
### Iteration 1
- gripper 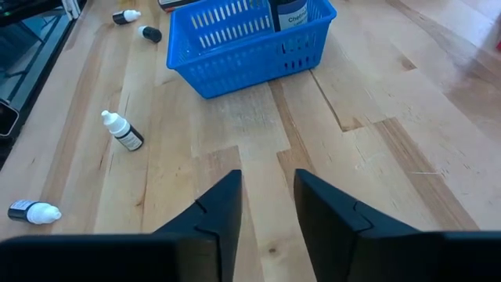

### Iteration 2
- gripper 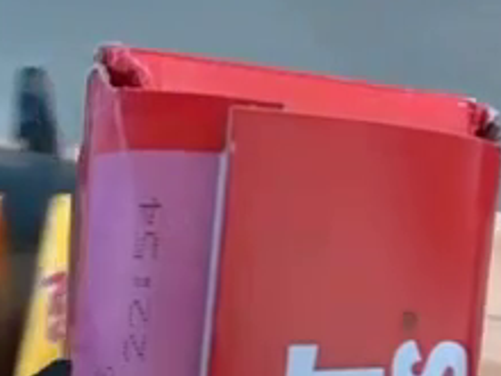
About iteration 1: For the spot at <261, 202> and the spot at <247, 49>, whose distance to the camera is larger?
spot at <247, 49>

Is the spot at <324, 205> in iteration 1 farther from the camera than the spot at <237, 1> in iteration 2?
no


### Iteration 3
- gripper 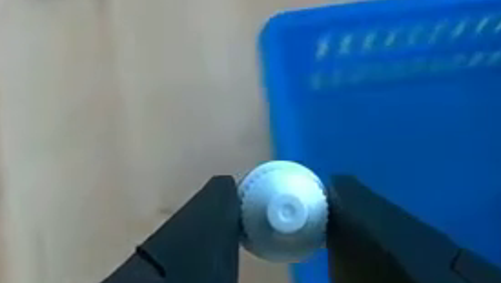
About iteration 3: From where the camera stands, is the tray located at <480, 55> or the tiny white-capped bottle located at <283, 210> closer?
tiny white-capped bottle

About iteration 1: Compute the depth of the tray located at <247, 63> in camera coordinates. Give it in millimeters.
235

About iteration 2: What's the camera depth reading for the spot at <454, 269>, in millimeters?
66

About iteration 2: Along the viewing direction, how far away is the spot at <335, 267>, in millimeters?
61

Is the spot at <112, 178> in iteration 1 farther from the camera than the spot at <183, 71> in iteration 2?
yes

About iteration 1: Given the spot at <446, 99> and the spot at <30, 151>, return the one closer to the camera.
spot at <446, 99>

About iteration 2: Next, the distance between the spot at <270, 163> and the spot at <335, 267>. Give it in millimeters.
10

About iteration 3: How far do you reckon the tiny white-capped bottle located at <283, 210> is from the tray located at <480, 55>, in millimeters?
138

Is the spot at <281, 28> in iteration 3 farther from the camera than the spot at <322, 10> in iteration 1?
no

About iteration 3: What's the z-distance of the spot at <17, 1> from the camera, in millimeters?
225

